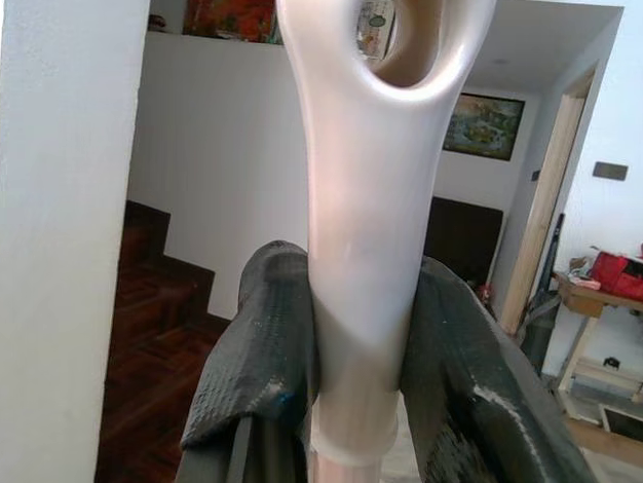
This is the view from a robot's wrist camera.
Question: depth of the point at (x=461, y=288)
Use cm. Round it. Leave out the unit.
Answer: 8

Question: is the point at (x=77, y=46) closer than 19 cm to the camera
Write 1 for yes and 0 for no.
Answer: 0

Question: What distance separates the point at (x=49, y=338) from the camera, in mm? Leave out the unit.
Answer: 476

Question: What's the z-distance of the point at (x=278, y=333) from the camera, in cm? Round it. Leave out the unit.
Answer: 6

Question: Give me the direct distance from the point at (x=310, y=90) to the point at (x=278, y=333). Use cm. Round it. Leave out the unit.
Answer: 4

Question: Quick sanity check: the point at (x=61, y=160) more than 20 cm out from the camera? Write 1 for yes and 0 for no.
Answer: 1

